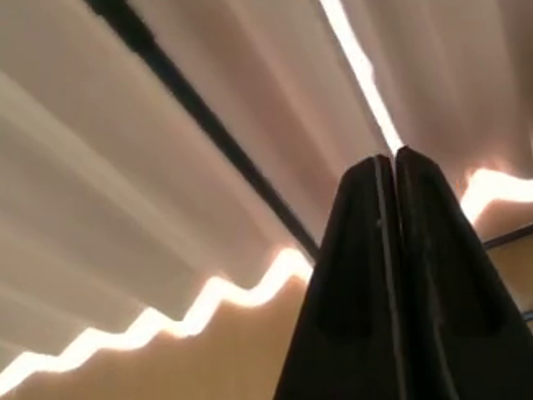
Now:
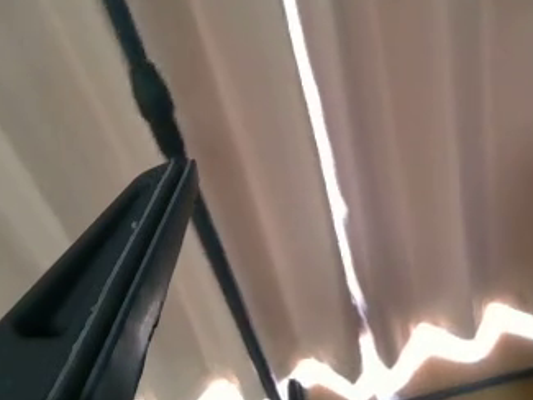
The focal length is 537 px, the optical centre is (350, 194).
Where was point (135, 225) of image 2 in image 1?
on the gripper
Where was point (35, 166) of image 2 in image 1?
[30, 81]
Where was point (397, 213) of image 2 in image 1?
[430, 59]
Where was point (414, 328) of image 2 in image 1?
[471, 175]
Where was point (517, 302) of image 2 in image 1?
out of view
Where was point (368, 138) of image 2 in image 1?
out of view
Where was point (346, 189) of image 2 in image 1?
[365, 42]
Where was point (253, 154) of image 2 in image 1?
[255, 21]
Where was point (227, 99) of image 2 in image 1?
out of view
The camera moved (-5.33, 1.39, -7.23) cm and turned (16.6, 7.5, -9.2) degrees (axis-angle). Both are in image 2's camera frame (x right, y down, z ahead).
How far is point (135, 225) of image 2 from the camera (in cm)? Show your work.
Match in image 1: it moves with the camera, so can't triangulate
Estimated depth ≈ 10.3 cm
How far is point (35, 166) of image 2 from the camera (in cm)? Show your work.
Match in image 1: (30, 81)
Lens distortion: small
With the camera's turn undone = (30, 81) rotated by (-16.6, -7.5, 9.2) degrees = (-49, 177)
Shift in x = -49 - 35 = -84 px
Pixels from centre = -49 - 350 = -399 px
Depth = (focal length * move right - pixels from centre * move ahead) / shift = (537 * (-5.33) - (-399) * (-7.23)) / (-84) = (-2862.21 - 2884.77) / (-84) = -5746.98 / (-84) = 68.4 cm
